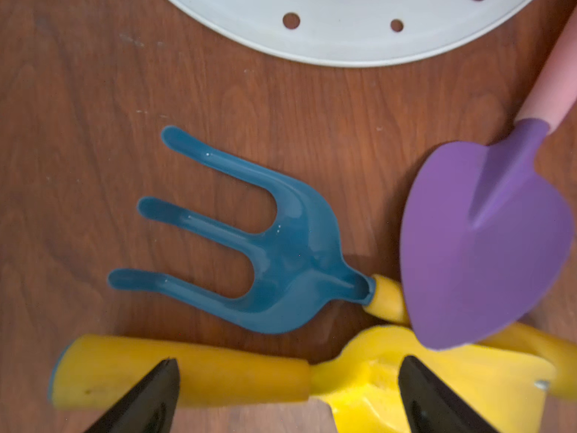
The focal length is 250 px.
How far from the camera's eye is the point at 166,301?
123 mm

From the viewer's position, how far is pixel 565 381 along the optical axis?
0.104 m

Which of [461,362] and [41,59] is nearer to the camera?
[461,362]

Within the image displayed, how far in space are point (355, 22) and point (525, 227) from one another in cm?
12.7

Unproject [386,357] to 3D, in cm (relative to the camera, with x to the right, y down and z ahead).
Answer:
(4.5, 6.1, 11.3)

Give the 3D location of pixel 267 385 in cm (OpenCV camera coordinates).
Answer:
(-0.8, 6.4, 9.8)

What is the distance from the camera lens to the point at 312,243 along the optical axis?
118 millimetres

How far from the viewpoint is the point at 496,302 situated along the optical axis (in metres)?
0.109

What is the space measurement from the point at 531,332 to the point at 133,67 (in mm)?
224

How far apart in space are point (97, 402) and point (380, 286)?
4.58 inches

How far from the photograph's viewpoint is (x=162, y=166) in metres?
0.127

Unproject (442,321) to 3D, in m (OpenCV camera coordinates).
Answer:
(0.069, 0.044, 0.109)

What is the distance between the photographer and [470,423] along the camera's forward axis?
0.061 metres

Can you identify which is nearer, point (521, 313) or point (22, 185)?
point (521, 313)

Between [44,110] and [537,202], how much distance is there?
0.247 m

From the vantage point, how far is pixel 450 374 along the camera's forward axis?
107 mm

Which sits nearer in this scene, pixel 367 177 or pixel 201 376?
pixel 201 376

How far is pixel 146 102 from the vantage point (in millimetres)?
128

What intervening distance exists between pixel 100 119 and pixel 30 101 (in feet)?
0.115

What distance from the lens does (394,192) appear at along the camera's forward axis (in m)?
0.129

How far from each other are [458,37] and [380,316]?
14.0 cm
